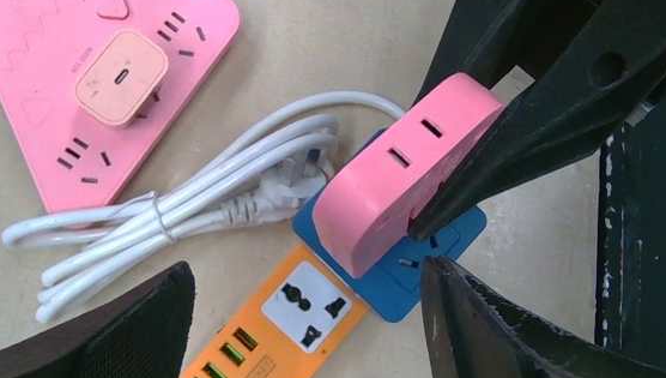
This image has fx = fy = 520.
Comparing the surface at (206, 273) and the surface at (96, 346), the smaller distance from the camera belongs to the surface at (96, 346).
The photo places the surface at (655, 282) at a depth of 28.9 cm.
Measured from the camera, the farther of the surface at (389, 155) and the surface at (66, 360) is the surface at (389, 155).
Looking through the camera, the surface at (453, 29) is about 15.3 cm away.
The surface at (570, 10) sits 15.9 cm from the camera.
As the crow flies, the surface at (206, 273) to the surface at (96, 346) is 20.4 cm.
